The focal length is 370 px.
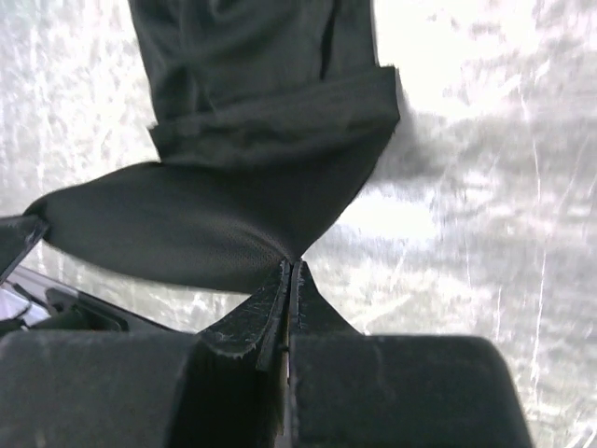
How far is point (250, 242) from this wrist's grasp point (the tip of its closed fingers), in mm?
22

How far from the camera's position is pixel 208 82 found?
30.1 centimetres

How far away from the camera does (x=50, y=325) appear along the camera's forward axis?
48.7 cm

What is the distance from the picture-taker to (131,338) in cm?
3.4

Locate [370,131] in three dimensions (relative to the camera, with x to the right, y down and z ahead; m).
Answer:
(0.044, -0.061, 0.247)

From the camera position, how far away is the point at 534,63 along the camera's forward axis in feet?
0.650

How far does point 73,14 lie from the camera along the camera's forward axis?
1.271 feet

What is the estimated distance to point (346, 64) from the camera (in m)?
0.248

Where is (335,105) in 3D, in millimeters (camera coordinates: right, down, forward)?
(20, -80, 252)

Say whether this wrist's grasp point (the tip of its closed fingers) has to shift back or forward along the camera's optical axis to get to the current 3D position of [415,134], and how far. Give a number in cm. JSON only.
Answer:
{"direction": "forward", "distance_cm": 9.0}

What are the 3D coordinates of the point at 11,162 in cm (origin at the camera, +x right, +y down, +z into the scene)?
(-44.5, -9.0, 54.8)

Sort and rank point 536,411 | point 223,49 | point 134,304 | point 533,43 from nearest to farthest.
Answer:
point 533,43, point 536,411, point 223,49, point 134,304

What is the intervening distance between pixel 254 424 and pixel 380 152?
0.213 m

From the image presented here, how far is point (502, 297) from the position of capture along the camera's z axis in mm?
237

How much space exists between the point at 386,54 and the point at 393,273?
15.1 centimetres

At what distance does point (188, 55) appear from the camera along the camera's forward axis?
0.991ft

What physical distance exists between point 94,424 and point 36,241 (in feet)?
0.940

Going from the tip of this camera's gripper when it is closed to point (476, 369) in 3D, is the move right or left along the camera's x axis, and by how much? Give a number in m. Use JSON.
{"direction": "right", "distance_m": 0.020}

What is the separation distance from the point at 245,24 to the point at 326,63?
0.073 meters

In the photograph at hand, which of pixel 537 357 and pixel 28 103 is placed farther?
pixel 28 103

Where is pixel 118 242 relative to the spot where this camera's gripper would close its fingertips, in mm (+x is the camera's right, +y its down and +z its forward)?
(-99, -7, 54)

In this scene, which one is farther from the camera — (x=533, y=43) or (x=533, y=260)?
(x=533, y=260)

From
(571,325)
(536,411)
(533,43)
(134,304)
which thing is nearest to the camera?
(533,43)

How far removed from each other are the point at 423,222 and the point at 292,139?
4.42 inches

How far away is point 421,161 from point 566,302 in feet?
0.402

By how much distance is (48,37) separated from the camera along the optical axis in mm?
420

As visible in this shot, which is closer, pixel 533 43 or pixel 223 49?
pixel 533 43
